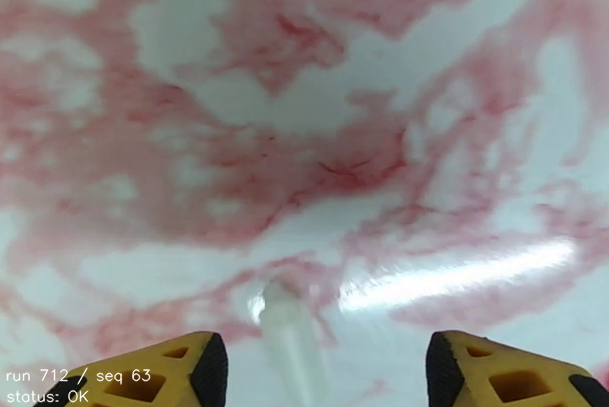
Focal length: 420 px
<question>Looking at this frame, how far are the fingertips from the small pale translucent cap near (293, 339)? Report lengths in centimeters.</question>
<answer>4 cm</answer>
